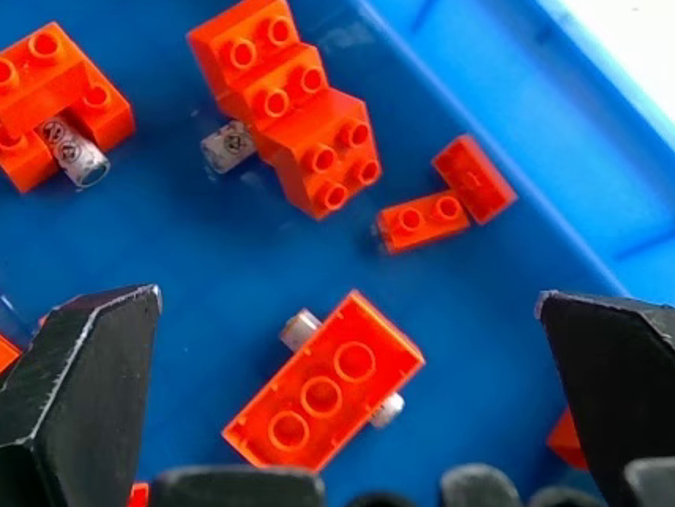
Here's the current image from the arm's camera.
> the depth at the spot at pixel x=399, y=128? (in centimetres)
22.9
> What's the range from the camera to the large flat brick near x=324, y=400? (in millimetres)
183
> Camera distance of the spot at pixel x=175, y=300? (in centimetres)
19.6
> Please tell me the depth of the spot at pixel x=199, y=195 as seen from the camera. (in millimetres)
210
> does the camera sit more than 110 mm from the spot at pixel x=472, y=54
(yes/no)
yes
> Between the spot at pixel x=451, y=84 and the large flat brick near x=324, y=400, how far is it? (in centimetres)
12.6
